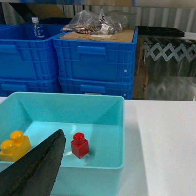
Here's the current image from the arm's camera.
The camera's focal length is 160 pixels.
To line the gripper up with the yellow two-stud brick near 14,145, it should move 229 millimeters left and 188 millimeters down.
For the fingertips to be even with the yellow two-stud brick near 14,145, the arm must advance 176 millimeters.
